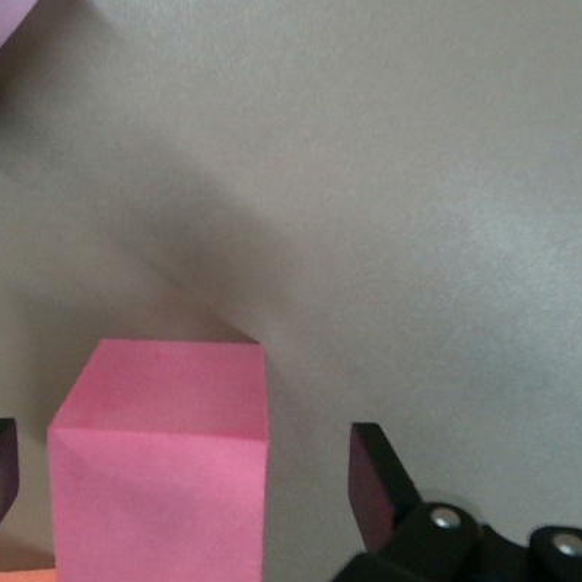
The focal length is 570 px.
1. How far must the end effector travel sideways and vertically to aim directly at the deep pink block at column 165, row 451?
0.2 inches left and 0.3 inches up.
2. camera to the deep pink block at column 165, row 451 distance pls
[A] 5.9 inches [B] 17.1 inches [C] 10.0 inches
A
